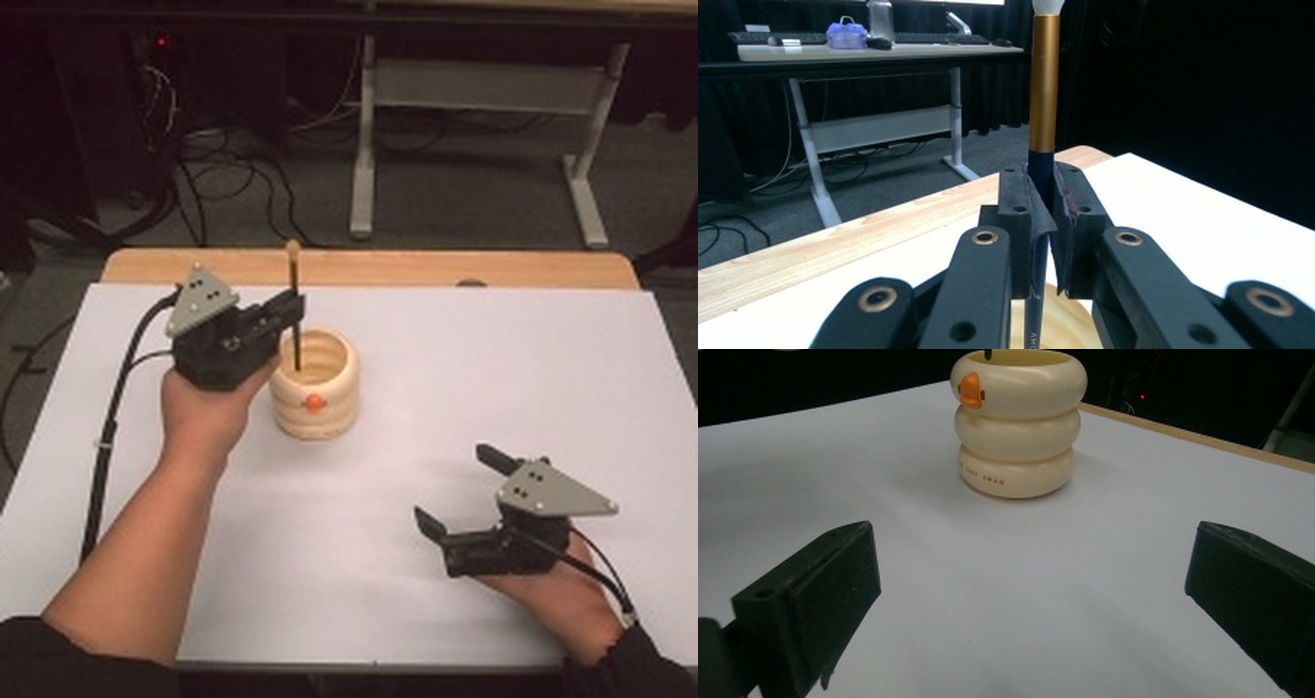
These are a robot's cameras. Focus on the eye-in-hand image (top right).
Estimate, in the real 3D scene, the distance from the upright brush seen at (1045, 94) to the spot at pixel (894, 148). 210.5 cm
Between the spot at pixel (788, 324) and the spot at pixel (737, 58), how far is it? 88.2 cm
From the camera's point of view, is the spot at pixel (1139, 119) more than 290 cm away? nope
